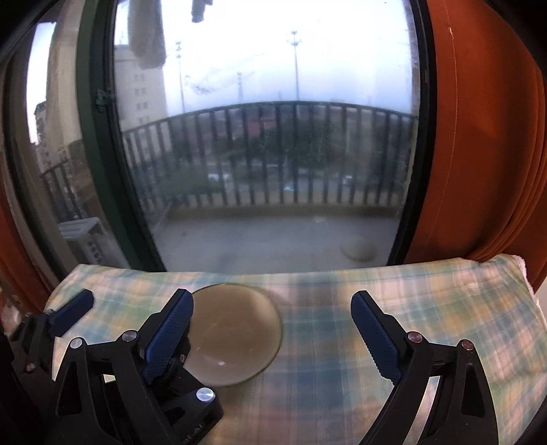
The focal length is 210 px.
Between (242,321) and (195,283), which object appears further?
(195,283)

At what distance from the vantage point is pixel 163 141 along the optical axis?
39.7cm

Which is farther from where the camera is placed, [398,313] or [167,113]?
[167,113]

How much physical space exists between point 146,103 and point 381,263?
75.2cm

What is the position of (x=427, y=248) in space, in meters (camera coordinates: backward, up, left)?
(-0.335, -0.027, -0.308)

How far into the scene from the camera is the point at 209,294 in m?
0.236

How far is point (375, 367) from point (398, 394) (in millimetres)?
216

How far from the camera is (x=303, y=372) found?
0.208 metres

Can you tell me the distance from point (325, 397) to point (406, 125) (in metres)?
0.498

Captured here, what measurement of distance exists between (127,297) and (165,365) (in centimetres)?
31.6

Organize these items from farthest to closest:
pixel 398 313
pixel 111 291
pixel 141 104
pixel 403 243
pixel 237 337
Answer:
pixel 403 243, pixel 141 104, pixel 111 291, pixel 398 313, pixel 237 337

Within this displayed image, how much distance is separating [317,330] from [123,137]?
0.582 meters

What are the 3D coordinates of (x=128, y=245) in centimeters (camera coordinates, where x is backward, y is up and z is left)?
(-48.5, -2.9, 39.6)

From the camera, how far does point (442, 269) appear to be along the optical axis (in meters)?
0.293

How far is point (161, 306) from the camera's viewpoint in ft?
0.950

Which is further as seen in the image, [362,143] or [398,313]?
[362,143]

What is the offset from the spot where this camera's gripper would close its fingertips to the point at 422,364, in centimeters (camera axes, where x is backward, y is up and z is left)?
(8.0, -0.9, -5.1)

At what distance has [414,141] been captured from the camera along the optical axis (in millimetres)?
355

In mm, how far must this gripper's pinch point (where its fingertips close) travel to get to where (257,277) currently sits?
208

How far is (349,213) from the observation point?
0.484 metres

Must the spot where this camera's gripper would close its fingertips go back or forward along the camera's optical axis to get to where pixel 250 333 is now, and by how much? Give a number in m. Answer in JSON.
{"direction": "forward", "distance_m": 0.087}

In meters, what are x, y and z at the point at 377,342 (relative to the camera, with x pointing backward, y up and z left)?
(-0.074, -0.046, -0.045)

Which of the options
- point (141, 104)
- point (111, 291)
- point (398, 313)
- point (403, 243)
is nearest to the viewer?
point (398, 313)

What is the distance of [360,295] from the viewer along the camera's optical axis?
0.327 feet

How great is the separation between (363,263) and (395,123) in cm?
39.2

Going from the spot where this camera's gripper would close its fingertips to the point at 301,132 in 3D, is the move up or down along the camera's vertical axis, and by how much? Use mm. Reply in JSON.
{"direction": "up", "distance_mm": 238}

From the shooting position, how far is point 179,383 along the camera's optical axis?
2.69 inches
